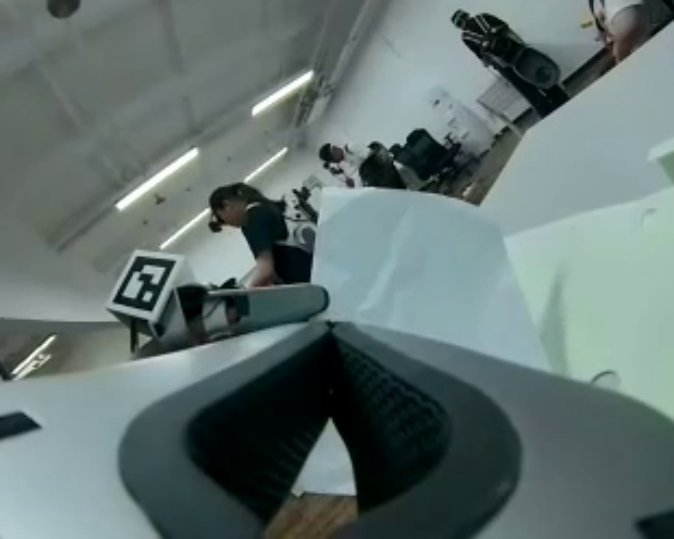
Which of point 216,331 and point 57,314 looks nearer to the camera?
point 216,331

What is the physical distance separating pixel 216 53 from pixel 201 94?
72.4 cm

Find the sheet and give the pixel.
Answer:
[420, 259]

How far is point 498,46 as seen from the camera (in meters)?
2.349

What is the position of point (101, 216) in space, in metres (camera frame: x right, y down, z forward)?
(-3.565, -0.599, 4.369)

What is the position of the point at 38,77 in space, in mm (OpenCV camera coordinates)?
(-2799, -1518, 2030)

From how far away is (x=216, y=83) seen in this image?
13.466 ft

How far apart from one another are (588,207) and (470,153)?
4929 millimetres

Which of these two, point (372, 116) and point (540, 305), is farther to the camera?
point (372, 116)

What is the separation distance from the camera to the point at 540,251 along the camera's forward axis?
1.466 feet

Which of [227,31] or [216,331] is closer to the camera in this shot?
[216,331]

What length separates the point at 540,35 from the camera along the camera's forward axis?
2755 millimetres

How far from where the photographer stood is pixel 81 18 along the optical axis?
1858 millimetres

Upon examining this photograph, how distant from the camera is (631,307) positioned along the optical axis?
253mm

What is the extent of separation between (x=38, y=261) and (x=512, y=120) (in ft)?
20.967

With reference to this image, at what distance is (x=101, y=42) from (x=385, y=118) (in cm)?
465.8

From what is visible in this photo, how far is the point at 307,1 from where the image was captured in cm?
377.7

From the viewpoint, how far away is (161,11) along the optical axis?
241.8 cm
